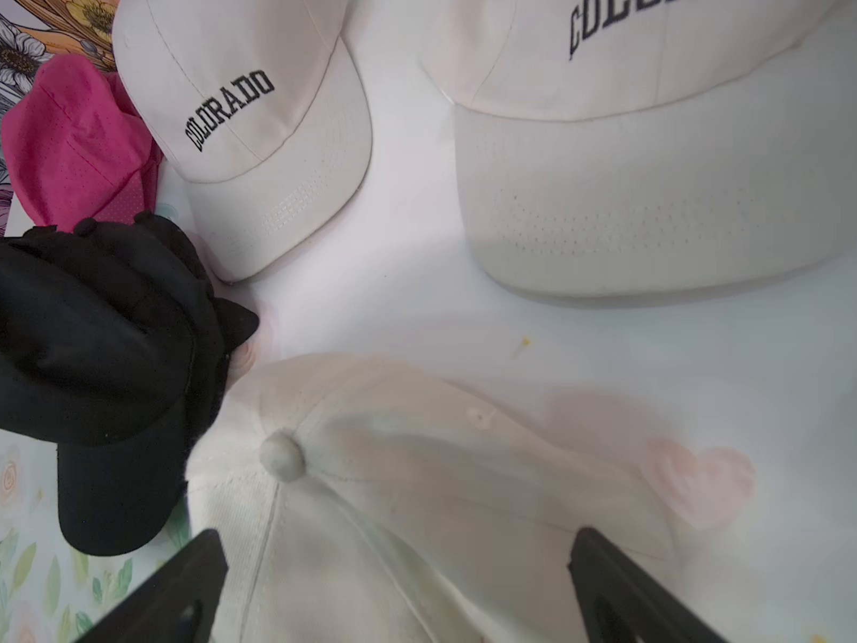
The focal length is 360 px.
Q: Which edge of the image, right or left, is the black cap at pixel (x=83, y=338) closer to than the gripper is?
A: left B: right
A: A
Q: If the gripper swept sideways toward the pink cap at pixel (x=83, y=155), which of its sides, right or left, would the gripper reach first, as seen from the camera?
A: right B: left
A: A
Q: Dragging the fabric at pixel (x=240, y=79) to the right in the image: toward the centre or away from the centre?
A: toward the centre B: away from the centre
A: A
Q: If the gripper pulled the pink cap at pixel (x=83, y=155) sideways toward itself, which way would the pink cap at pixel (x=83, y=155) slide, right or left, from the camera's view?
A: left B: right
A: B
